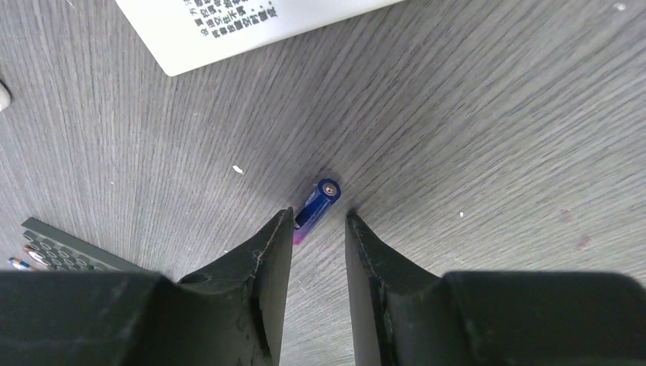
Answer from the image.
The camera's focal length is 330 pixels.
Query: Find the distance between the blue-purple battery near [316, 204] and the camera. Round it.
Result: 14 centimeters
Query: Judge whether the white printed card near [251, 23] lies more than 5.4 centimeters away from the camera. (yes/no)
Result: yes
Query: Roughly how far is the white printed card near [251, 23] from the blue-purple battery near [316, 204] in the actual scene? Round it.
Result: 7 centimeters
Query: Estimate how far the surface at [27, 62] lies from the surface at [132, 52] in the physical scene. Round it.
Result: 6 centimeters
